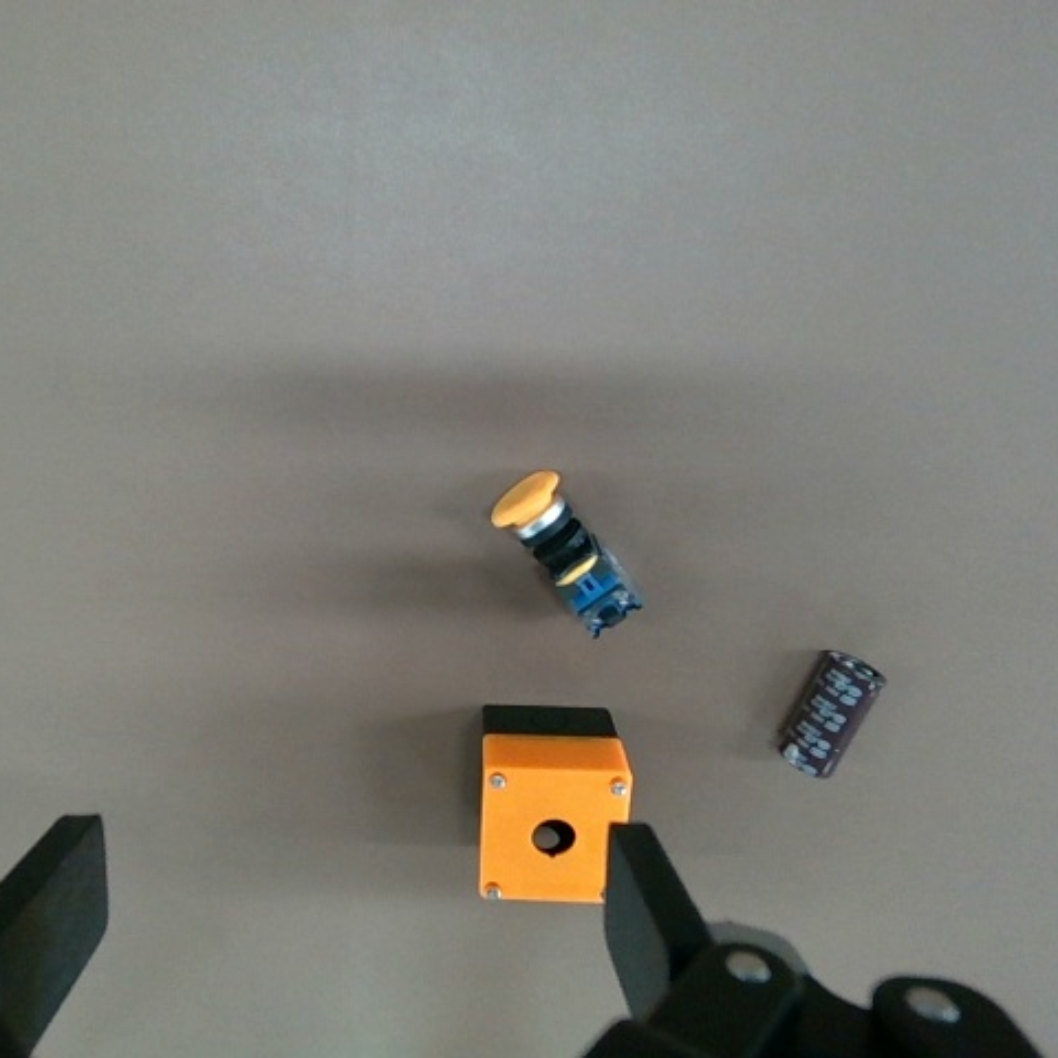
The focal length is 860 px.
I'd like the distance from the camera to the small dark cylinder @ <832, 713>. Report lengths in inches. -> 17.1 in
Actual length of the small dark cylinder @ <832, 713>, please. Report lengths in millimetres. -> 67 mm
